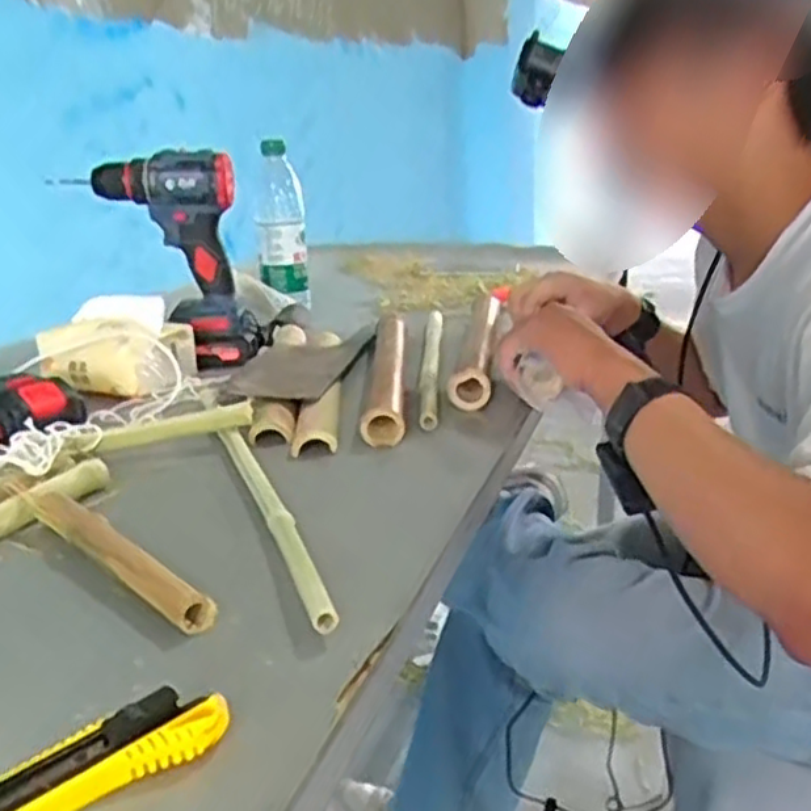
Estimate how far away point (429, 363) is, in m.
0.893
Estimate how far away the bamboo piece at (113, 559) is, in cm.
52.6
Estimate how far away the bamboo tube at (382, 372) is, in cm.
82.7
